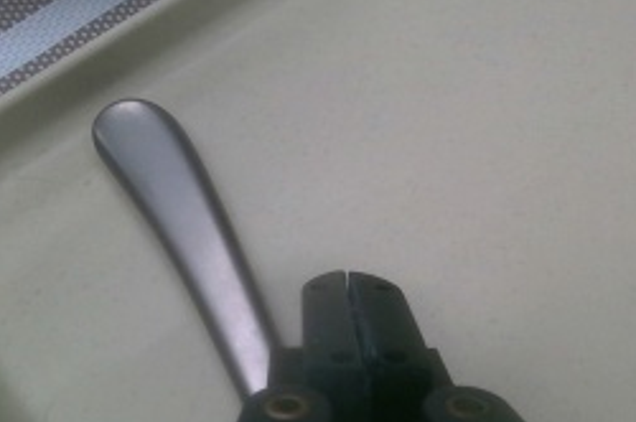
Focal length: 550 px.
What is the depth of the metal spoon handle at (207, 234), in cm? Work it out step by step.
Actual span ≈ 1.4 cm
Edges: (170, 256), (228, 223)
Span in pixels = √((228 − 170)² + (256 − 223)²) = 67 px
Depth = focal length × actual span / span in pixels = 550 × 1.4 / 67 = 11.5 cm
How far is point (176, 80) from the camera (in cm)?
13.1
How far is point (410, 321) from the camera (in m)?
0.087
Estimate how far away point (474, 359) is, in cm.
11.6
